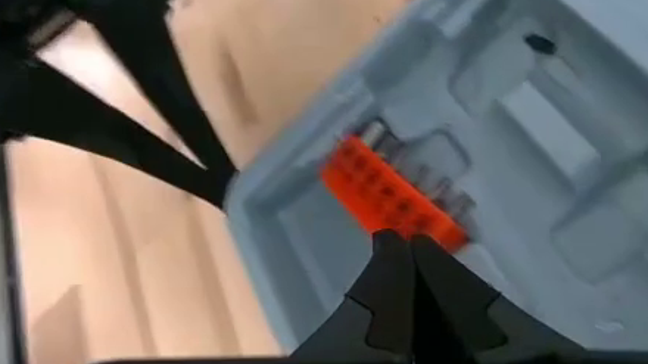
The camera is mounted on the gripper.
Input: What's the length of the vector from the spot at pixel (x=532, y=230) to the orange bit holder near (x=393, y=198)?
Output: ~0.037 metres
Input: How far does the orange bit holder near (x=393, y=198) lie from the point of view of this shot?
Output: ~0.131 metres
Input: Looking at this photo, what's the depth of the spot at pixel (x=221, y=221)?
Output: ~0.198 metres
